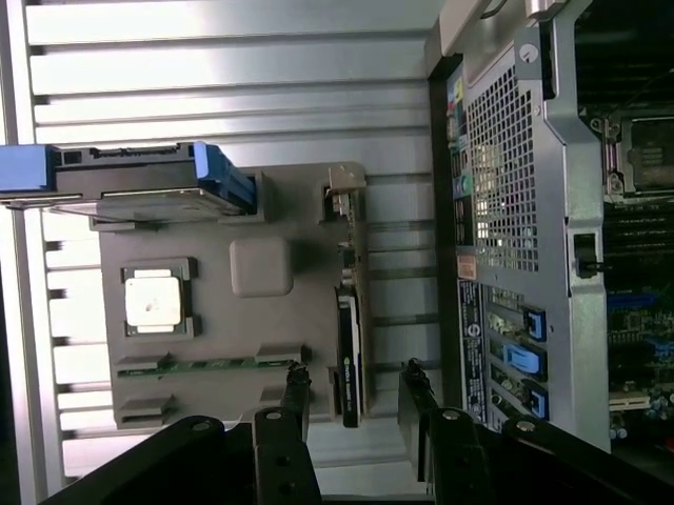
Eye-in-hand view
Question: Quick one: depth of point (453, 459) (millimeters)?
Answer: Along the camera's viewing axis, point (453, 459) is 84 mm out.

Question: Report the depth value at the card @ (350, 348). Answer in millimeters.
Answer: The card @ (350, 348) has a depth from the camera of 267 mm.

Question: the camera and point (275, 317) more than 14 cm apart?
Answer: yes

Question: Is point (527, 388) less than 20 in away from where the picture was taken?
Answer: yes

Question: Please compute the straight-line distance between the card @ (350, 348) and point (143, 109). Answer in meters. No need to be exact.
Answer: Between the card @ (350, 348) and point (143, 109), the distance is 0.26 m.

